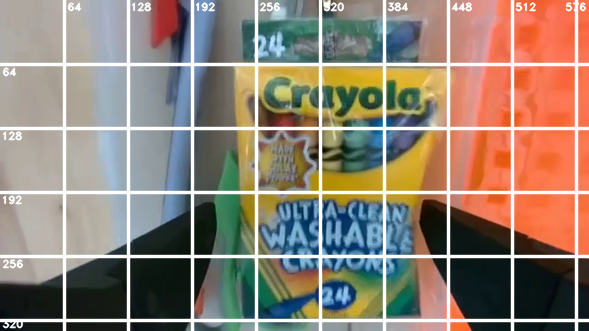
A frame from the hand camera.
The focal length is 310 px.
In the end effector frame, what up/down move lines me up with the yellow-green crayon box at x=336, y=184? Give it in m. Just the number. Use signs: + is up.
+0.015
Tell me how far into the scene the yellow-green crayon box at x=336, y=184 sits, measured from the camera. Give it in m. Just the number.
0.101
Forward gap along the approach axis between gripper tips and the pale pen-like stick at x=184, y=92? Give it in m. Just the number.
0.036
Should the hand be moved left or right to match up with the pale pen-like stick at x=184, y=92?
left
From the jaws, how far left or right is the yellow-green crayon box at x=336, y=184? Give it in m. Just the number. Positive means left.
-0.004
